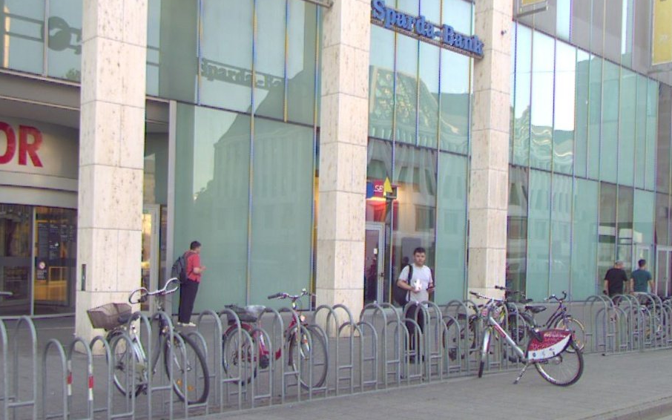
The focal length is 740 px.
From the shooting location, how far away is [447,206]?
22174mm

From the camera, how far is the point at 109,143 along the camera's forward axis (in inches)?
424

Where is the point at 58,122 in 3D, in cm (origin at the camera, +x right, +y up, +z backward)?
(-606, 184, -1564)

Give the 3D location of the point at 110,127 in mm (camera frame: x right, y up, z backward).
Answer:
(-3370, 1189, -10774)

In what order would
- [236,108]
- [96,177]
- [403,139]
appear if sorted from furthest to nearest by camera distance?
[403,139] > [236,108] > [96,177]

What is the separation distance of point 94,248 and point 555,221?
19.4 metres

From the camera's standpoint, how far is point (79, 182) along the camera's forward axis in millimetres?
10833

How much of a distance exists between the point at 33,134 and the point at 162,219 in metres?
3.34

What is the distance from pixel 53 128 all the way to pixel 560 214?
707 inches

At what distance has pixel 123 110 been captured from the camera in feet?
36.0

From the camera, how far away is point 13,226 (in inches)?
745

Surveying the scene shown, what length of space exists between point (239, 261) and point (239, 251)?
218 millimetres

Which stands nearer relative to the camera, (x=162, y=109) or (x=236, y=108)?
(x=162, y=109)

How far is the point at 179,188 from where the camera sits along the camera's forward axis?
15.5 meters

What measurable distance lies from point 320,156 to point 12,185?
6.56 metres

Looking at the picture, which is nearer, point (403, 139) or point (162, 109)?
point (162, 109)

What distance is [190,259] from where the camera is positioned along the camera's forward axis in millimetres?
14731

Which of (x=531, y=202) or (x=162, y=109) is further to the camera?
(x=531, y=202)

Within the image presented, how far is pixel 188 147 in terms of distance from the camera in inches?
619

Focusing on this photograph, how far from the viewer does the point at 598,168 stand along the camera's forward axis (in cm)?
2869

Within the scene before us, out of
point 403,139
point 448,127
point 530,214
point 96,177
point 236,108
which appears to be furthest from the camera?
point 530,214

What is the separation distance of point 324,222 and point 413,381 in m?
5.58

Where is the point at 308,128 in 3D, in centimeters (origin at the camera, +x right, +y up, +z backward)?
(-72, 191, -1833)
